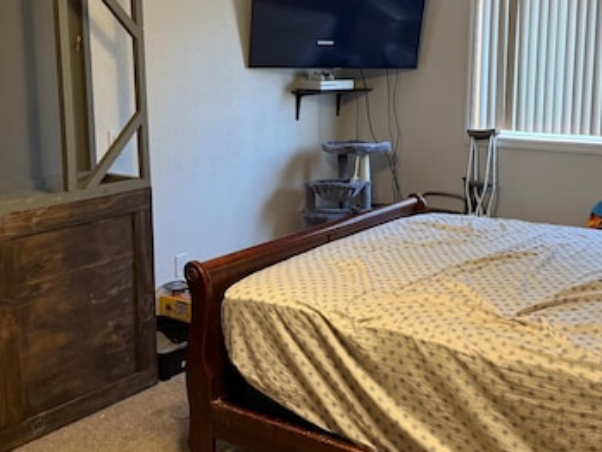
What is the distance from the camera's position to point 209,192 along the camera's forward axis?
13.7ft

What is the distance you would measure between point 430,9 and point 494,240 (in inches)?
83.1

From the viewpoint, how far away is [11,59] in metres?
3.24

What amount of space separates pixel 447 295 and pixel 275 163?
245 cm

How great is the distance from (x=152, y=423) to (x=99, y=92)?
1515 mm

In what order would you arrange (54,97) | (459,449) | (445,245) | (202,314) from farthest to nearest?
(54,97) → (445,245) → (202,314) → (459,449)

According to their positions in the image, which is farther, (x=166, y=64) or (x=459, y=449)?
(x=166, y=64)

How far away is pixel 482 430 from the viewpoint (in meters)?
1.98

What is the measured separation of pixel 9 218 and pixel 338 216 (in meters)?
2.02

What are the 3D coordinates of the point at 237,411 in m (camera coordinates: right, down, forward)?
(-0.20, 0.59, 2.49)

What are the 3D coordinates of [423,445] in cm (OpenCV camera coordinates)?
(33, 59, 208)

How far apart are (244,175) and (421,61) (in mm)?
1345

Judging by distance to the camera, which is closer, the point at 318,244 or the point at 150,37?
the point at 318,244

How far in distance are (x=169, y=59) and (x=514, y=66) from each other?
6.74 ft

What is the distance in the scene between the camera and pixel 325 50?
4363mm

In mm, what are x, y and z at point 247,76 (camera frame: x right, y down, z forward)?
(-306, -858, 4287)

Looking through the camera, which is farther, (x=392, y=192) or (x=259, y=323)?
(x=392, y=192)

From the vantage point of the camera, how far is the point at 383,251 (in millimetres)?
2829

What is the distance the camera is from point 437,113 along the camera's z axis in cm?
468

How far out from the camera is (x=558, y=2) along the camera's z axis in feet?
13.8

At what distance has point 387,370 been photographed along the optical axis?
83.9 inches

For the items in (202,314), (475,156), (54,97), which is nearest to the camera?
(202,314)

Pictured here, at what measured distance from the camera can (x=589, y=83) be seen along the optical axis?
4.19m
